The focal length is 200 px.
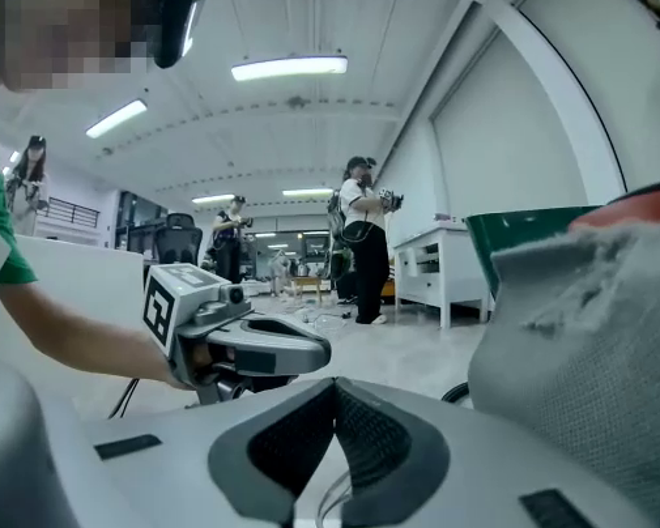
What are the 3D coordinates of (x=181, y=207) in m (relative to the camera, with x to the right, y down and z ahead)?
(-4.091, -1.633, 4.703)

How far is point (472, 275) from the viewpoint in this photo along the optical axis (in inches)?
53.11

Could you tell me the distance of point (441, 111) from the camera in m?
2.040

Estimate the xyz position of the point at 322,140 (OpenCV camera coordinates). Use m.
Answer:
(-0.156, -2.252, 3.328)

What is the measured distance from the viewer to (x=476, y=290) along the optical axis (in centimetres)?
134.8

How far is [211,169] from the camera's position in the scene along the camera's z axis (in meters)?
3.810

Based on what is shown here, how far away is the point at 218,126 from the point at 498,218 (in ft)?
11.407

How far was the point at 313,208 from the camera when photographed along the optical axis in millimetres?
5190

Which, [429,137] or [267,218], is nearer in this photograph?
[429,137]

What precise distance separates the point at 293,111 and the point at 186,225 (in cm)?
204.9

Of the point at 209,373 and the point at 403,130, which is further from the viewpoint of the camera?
the point at 403,130

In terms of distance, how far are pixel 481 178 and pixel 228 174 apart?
4.742 m

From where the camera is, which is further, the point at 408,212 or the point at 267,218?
the point at 267,218

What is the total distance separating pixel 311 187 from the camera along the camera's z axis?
14.797ft

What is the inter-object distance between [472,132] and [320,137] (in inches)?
98.25

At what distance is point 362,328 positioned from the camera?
1459 mm

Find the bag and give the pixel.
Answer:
(626, 363)

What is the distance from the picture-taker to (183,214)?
71.83 inches
